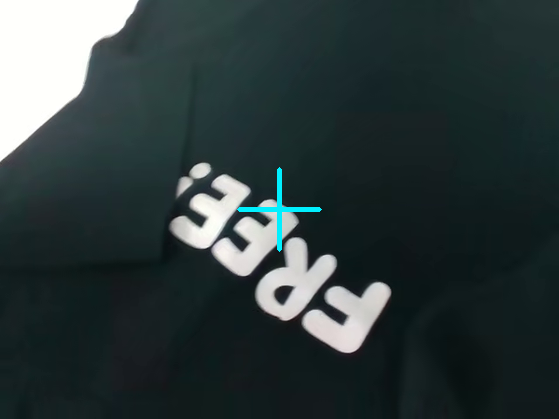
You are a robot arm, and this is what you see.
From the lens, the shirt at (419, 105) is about 36cm away.
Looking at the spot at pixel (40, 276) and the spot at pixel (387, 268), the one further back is the spot at pixel (40, 276).
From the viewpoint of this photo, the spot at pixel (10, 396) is 32cm away.
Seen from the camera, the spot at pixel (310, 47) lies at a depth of 41cm.
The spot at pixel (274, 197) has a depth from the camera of 35cm.
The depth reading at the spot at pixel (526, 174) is 31cm.
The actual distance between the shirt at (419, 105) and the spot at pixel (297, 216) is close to 11cm.
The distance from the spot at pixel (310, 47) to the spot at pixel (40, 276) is 26cm.
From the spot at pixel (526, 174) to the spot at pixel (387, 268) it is 10cm.
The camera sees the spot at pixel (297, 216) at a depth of 33cm.
